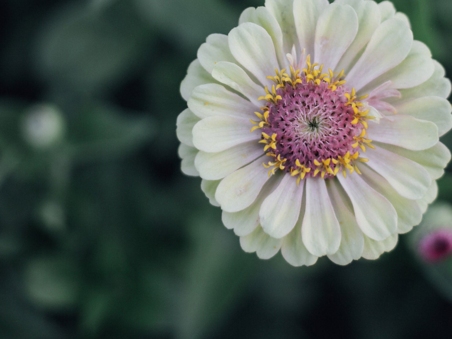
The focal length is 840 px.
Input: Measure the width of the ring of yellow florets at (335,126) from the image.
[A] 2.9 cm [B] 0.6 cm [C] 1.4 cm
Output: A
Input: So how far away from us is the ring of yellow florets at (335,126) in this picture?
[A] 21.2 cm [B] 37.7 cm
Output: A
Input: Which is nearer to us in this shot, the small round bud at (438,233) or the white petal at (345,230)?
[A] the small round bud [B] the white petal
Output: B
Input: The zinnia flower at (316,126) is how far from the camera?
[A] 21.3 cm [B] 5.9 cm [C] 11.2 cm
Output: A
